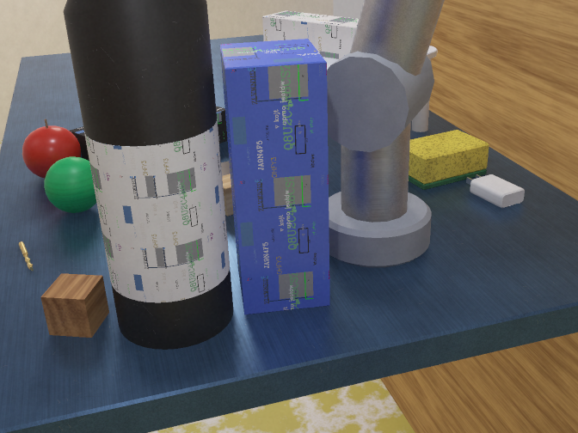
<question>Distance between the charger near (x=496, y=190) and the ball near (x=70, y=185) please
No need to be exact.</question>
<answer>about 419mm</answer>
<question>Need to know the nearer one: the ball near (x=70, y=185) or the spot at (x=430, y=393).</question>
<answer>the ball near (x=70, y=185)</answer>
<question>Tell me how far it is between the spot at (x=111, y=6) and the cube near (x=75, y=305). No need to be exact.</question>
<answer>about 220mm</answer>
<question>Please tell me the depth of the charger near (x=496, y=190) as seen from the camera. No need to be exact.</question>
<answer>about 685mm</answer>
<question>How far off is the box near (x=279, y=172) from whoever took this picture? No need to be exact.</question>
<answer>about 485mm</answer>
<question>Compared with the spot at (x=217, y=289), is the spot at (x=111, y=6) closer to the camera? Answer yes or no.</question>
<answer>yes</answer>
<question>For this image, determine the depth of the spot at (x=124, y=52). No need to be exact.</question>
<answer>about 404mm</answer>
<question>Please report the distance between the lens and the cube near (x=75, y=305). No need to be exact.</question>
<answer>about 503mm</answer>
